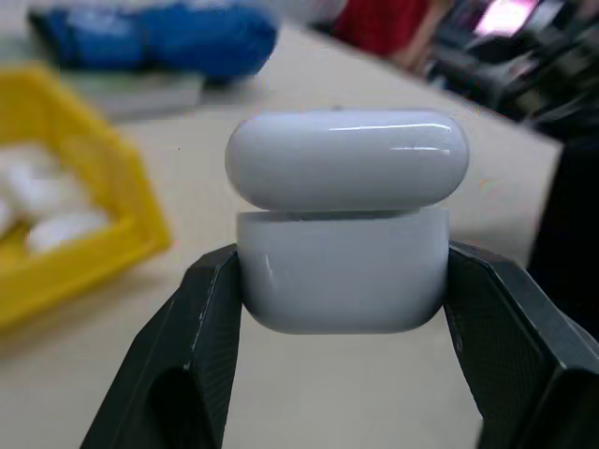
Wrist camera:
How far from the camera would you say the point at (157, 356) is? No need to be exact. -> 6 cm
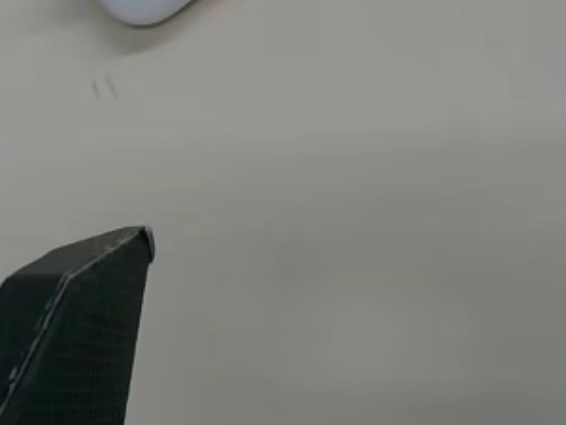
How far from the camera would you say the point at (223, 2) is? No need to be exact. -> 21 cm
